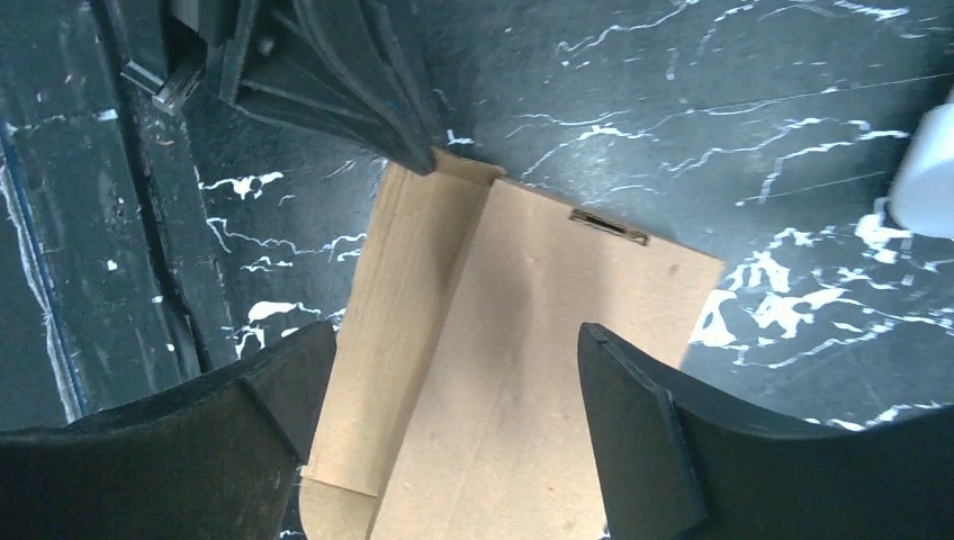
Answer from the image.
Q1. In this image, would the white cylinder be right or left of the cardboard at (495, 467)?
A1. right

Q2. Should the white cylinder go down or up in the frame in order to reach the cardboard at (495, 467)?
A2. down

